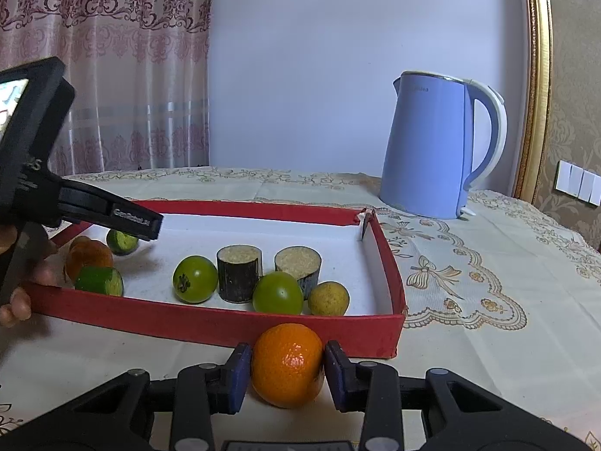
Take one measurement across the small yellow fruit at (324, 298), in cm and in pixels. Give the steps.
Actual size: about 2.9 cm
Edges: (307, 298), (350, 298)
Size in pixels = 350 - 307 = 43 px
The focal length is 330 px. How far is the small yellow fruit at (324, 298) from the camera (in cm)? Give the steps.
Depth = focal length * actual size / size in pixels = 330 * 2.9 / 43 = 22.3 cm
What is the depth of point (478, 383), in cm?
17.5
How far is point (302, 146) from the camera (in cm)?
118.2
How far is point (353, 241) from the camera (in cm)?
34.8
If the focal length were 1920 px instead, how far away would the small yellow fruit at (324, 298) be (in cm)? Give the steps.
Depth = focal length * actual size / size in pixels = 1920 * 2.9 / 43 = 129.5 cm
